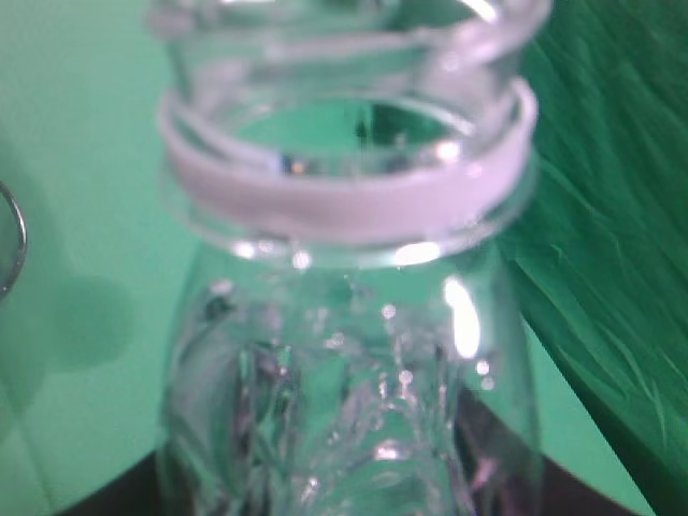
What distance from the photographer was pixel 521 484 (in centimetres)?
7.2

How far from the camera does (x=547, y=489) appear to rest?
7.0 cm

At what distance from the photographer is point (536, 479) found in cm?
7.3

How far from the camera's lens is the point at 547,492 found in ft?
0.227

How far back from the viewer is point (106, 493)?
68mm
